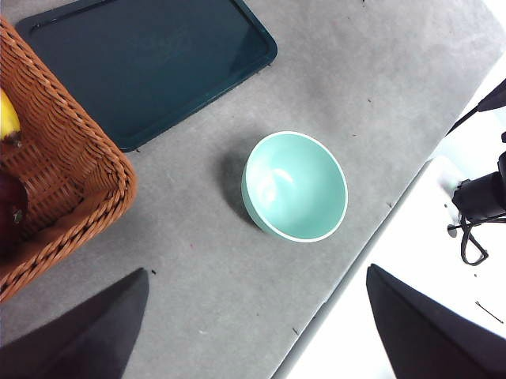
(1) Estimate the distance from the fingertips to the plum at (9, 208). No need to be exact.
Solution: ~23 cm
